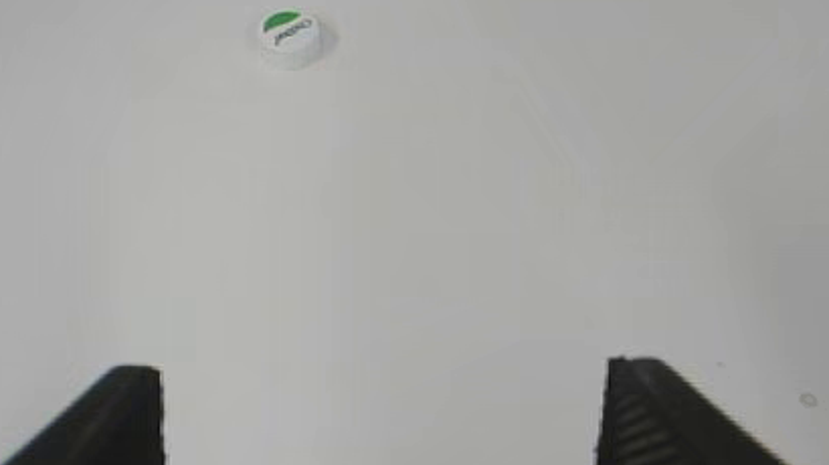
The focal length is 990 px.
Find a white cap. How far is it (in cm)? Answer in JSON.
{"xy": [290, 33], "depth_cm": 54.1}
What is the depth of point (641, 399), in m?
0.105
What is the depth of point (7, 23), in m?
0.551
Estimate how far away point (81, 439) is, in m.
0.096
